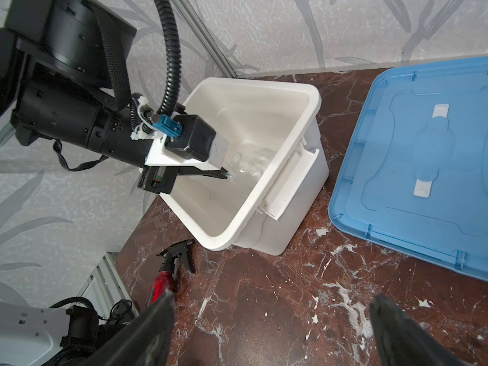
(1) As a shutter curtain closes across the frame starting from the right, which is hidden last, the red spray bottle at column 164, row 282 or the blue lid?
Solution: The red spray bottle.
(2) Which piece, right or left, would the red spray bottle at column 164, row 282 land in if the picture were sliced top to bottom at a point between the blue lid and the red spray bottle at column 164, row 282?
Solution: Left.
